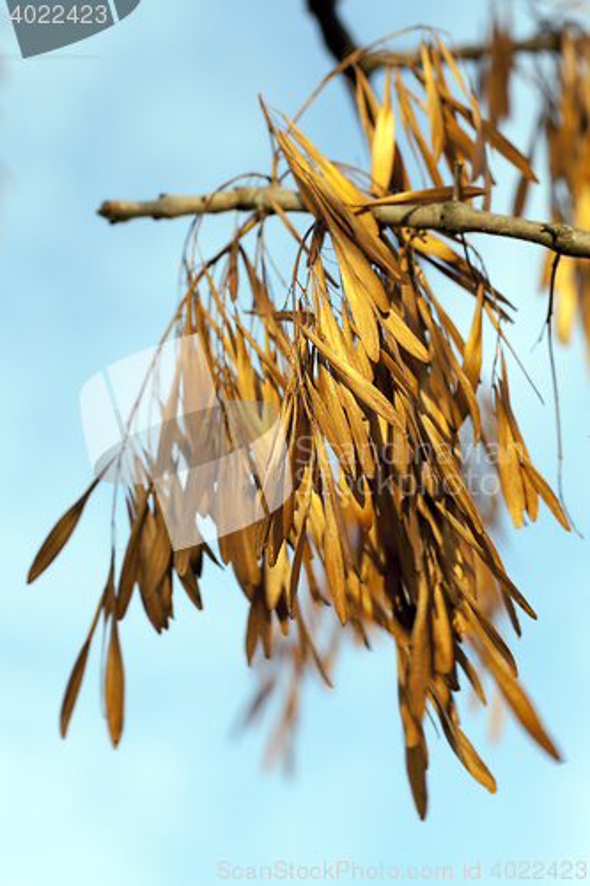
Q: Tell me how far into the scene the yellow dried leaf at (114, 686) sits, measured from the camera. A rough figure will do.
A: ~300 millimeters
Q: Depth reading at the tree branch at (204, 204)? A rough figure will do.
A: ~350 millimeters
Q: Checking: how far is the yellow dried leaf at (114, 686) from the tree branch at (204, 204)? A rough figure will do.
A: ~159 millimeters
Q: Judge whether the point at (160, 527) lies more than 100 millimeters away from the camera.
A: Yes
Q: Could you check if the point at (225, 406) is closer to the camera than 130 millimeters?
A: No
Q: what is distance of the point at (186, 396) to the camera
A rough figure will do.
A: ~312 millimeters
